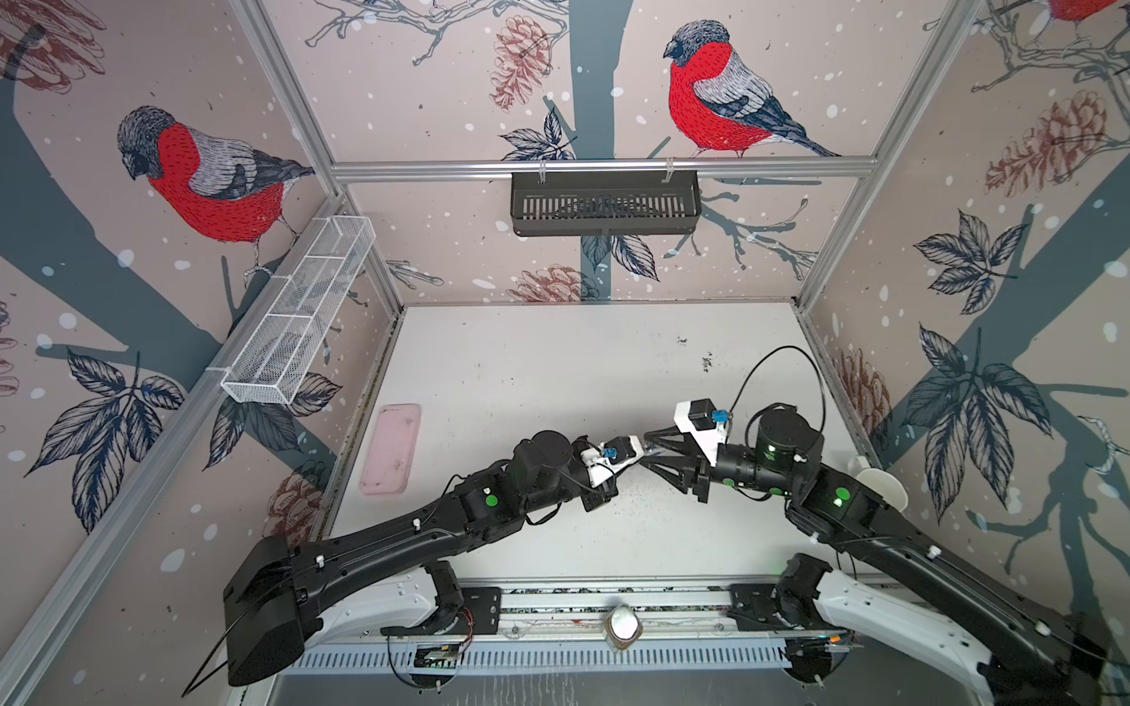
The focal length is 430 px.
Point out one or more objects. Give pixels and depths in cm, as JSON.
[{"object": "dark grey hanging shelf basket", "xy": [542, 203], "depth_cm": 97.3}, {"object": "pink rectangular tray", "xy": [386, 468], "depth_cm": 90.3}]
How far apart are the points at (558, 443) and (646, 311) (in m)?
0.787
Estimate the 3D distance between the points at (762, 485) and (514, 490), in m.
0.326
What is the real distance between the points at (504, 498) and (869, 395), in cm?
88.8
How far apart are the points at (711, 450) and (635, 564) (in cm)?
35.8
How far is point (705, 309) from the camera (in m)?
1.282
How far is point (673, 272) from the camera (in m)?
1.223
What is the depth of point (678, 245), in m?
1.160
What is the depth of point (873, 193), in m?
0.984
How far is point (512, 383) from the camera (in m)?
1.078
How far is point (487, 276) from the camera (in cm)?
124.0
